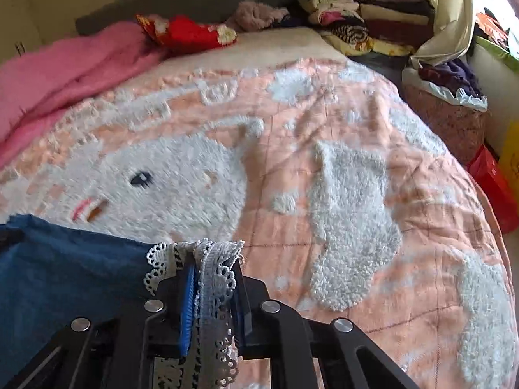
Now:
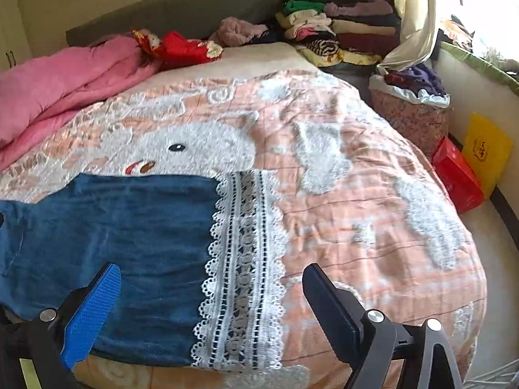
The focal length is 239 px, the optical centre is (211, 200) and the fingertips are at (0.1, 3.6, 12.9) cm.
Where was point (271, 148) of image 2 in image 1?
[271, 198]
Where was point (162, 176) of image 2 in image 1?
[92, 238]
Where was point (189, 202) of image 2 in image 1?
[109, 296]
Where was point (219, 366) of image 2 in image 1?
out of view
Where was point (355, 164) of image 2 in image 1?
[406, 236]
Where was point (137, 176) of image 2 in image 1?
[74, 228]
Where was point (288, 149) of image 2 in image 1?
[300, 202]
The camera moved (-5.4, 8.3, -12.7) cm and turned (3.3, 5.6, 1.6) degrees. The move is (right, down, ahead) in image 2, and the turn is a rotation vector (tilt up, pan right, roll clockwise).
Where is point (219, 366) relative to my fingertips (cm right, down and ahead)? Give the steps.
In image 1: out of view, so can't triangulate
Depth by eye ~ 14.3 cm
Right of the camera ~ 0.6 cm
Down from the camera ~ 12.0 cm
Offset = (right, down, depth) - fingertips = (0.6, 12.0, 14.3) - (0.1, 3.6, 12.9) = (0.5, 8.4, 1.4) cm
Would closing now pinch that exact spot? no
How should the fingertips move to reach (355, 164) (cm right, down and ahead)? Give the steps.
In image 1: (406, 236)
Lens distortion: too large to triangulate
Depth by eye ~ 28.3 cm
Right of the camera ~ 19.8 cm
Down from the camera ~ -5.0 cm
Offset = (right, down, depth) - fingertips = (19.8, -5.0, 28.3) - (0.1, 3.6, 12.9) = (19.7, -8.6, 15.4) cm
Would closing now pinch that exact spot? no
